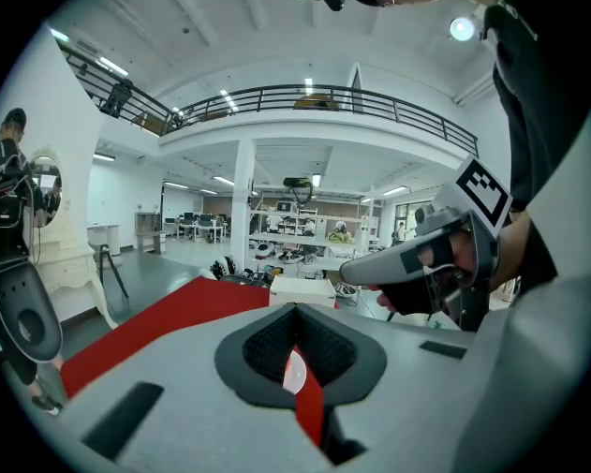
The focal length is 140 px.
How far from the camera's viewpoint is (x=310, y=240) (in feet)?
7.788

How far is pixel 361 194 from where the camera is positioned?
2.020 m

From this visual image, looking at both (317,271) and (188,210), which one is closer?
(317,271)

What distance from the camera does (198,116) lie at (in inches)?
90.76

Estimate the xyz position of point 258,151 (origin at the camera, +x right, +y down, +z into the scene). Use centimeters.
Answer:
(-88.6, -202.4, 299.8)

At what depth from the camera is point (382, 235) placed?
5658 millimetres

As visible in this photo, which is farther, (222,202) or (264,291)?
(222,202)

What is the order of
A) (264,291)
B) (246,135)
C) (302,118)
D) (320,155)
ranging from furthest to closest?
(320,155) → (246,135) → (302,118) → (264,291)

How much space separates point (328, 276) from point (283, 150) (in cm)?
286.8

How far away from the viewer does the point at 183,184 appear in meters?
4.838

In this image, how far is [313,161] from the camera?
338.3 centimetres

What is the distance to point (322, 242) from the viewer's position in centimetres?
226.8

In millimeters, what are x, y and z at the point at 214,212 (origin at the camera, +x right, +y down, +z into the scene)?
(-3836, -1144, 6085)

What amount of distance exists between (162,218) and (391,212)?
9858 mm

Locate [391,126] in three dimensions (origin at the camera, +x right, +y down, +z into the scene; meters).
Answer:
(1.538, -1.740, 1.653)

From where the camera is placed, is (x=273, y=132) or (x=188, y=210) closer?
(x=273, y=132)

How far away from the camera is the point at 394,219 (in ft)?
17.023

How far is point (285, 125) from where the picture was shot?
1.914 metres

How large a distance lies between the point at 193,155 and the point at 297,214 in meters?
3.388

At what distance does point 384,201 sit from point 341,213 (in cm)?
203.9

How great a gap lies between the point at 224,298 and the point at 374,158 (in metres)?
3.661

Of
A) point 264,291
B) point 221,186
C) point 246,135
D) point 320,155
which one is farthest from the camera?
point 221,186

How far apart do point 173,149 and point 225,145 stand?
4.340 ft
